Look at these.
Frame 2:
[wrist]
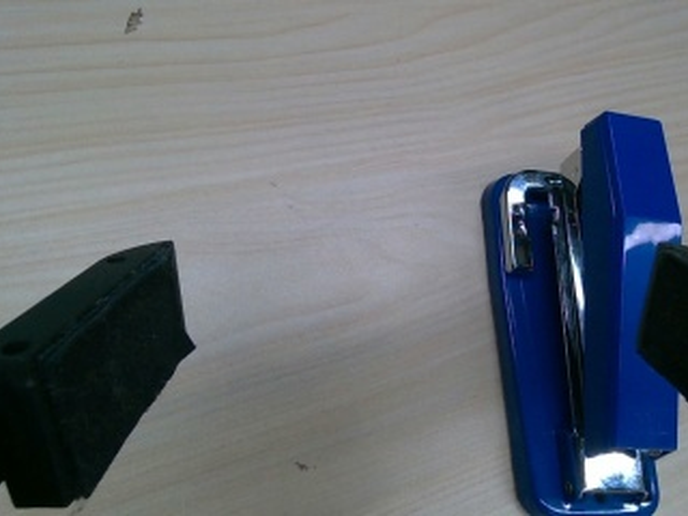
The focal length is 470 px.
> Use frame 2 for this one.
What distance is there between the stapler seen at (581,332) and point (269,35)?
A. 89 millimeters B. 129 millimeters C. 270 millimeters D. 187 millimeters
D.
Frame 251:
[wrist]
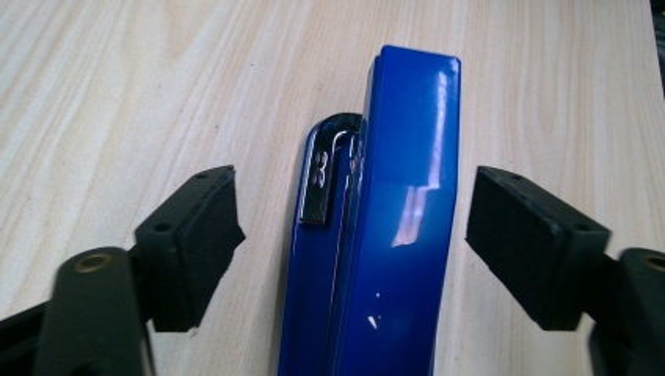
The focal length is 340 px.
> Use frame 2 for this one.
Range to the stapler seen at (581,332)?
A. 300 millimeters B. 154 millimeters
B.
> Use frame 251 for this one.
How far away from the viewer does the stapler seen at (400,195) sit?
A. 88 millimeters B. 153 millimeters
A.
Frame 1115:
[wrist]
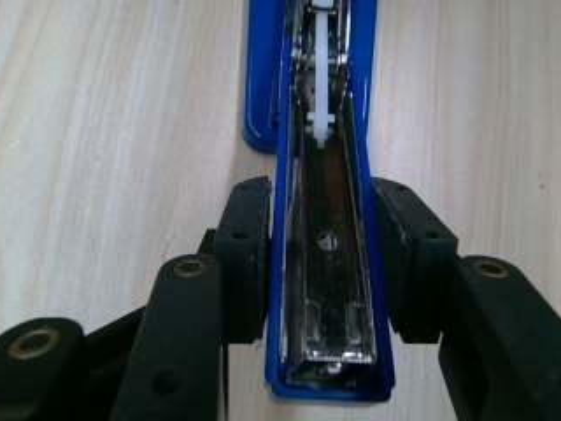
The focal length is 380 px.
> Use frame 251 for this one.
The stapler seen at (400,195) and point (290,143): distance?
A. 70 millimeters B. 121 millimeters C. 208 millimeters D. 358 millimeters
A.
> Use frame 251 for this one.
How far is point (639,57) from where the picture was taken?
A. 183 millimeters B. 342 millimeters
A.
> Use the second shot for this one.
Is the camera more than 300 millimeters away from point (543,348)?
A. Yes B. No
B.
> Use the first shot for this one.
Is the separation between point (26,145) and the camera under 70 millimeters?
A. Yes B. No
B.
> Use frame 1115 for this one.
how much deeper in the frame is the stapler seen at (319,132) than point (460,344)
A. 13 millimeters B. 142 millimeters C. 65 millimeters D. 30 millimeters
D.
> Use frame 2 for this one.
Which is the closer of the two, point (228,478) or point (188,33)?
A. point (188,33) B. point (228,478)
B.
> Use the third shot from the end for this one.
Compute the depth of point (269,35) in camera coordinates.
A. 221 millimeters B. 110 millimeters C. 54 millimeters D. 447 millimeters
A.
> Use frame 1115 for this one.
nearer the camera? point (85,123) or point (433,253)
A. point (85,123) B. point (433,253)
B.
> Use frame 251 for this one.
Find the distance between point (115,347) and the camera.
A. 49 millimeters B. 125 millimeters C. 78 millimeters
A.
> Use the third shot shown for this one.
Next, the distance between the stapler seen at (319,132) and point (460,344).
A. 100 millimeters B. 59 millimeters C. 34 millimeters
B.
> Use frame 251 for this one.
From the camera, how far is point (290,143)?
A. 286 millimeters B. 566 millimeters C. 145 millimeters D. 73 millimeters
C.
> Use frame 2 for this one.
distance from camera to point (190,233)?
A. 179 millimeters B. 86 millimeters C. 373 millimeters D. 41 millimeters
A.
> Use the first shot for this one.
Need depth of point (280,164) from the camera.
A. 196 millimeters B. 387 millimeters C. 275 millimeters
A.
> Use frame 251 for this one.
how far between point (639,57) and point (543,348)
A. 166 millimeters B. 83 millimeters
A.
